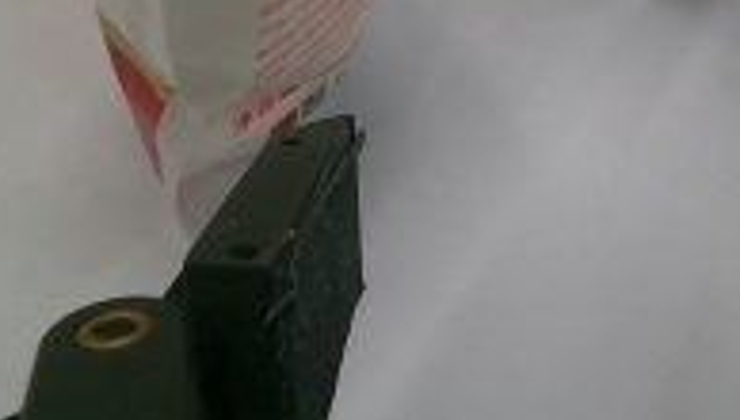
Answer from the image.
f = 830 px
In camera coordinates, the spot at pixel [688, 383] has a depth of 19.9 cm.
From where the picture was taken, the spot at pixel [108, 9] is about 13.9 cm away.
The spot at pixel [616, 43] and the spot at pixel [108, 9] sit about 15.0 cm from each other.
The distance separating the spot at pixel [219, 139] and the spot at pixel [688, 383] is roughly 12.8 cm.
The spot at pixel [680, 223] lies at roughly 21.6 cm from the camera.
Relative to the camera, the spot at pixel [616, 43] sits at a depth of 23.5 cm.
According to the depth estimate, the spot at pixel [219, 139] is 15.5 cm from the camera.
